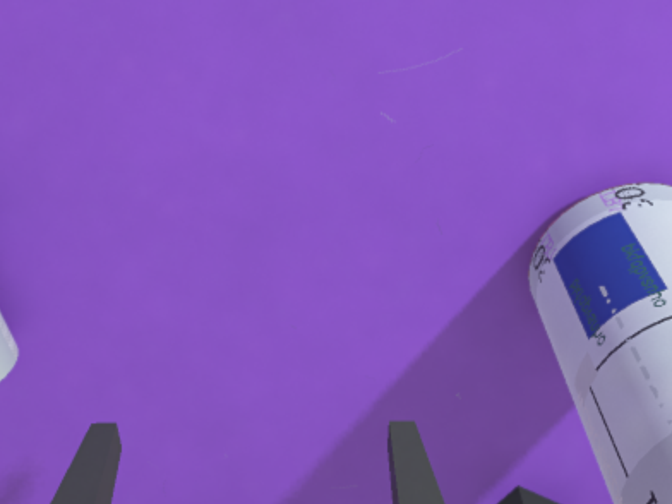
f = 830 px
distance from camera to point 192,28 ... 24.3 cm
camera depth of point 26,155 ... 26.5 cm
point 148,95 depth (from camera) ... 25.5 cm
estimated 3D distance, point 304,302 to point 192,28 ... 11.0 cm
point 304,302 distance from lens ... 30.6 cm
point 612,165 depth (from camera) ... 27.8 cm
dist point 52,246 to point 148,95 ... 6.9 cm
